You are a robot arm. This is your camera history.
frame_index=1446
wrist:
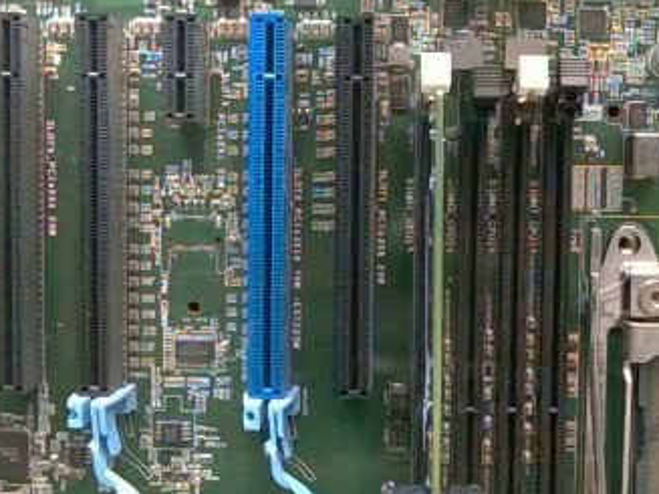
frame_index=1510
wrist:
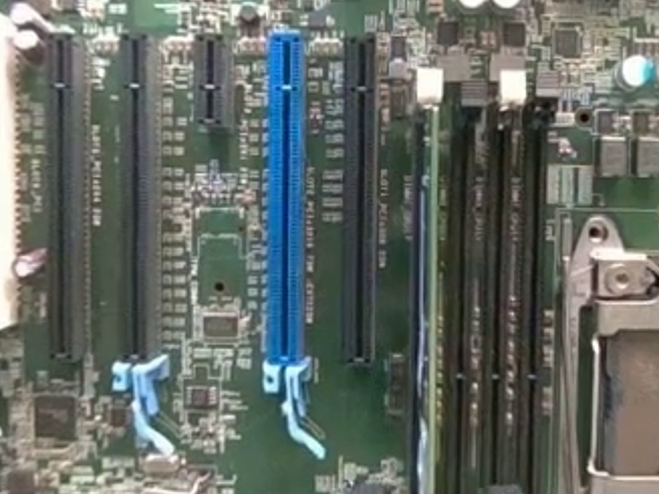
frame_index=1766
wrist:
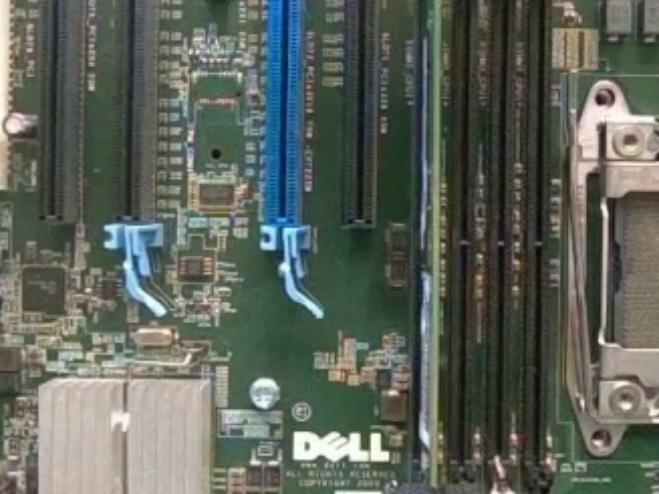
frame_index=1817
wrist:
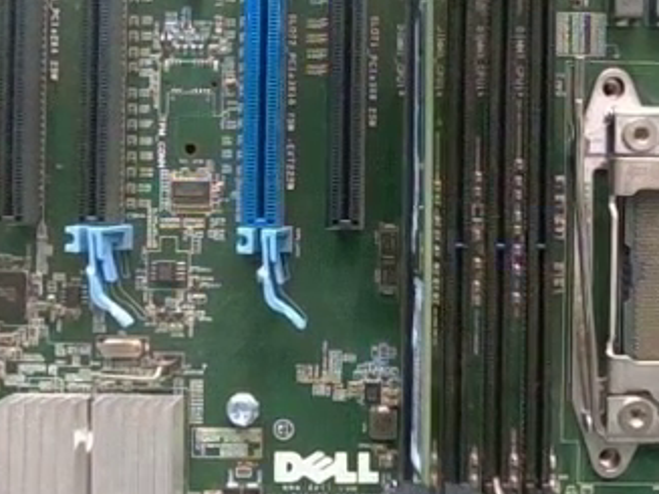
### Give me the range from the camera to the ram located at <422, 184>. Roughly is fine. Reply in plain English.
Depth: 8 in.

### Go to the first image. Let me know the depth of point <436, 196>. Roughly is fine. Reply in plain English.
The camera is 7 in from point <436, 196>.

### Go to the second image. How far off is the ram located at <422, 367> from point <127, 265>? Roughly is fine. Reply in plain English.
roughly 3 in

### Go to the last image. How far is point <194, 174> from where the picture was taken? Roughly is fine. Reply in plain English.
Approximately 8 in.

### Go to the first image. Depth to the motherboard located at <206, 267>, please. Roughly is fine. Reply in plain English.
Close to 8 in.

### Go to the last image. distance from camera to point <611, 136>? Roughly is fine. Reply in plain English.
I'd say 8 in.

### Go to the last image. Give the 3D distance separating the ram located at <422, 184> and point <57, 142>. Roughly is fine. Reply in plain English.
About 4 in.

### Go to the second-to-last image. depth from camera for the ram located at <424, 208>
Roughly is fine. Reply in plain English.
I'd estimate 8 in.

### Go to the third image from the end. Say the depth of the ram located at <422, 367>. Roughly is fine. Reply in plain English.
Looks like 9 in.

